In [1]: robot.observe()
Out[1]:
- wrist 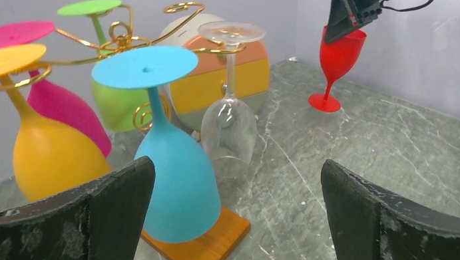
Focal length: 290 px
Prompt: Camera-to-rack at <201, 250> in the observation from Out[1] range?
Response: 439 millimetres

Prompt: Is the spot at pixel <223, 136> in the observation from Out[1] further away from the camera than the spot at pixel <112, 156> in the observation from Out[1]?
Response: no

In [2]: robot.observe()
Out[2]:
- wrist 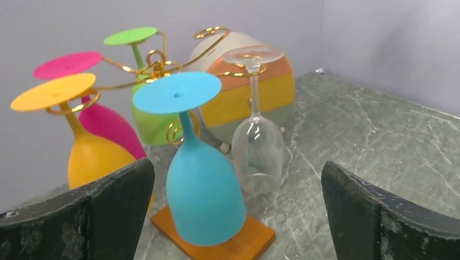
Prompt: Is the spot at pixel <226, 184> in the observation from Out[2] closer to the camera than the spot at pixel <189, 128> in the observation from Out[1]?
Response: yes

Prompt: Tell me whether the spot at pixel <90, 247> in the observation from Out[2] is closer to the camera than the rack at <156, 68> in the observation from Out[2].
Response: yes

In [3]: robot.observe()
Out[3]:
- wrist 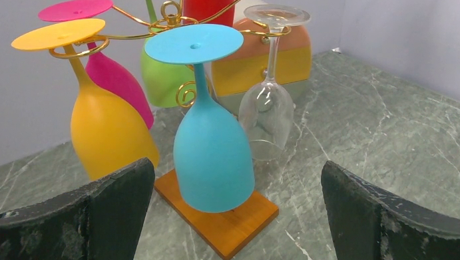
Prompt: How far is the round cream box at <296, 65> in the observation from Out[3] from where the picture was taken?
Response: 631 millimetres

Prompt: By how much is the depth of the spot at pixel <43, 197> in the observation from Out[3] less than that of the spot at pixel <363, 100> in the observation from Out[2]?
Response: 260 millimetres

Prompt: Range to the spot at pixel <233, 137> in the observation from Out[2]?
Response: 383 millimetres

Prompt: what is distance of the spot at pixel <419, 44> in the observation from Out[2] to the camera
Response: 759 millimetres

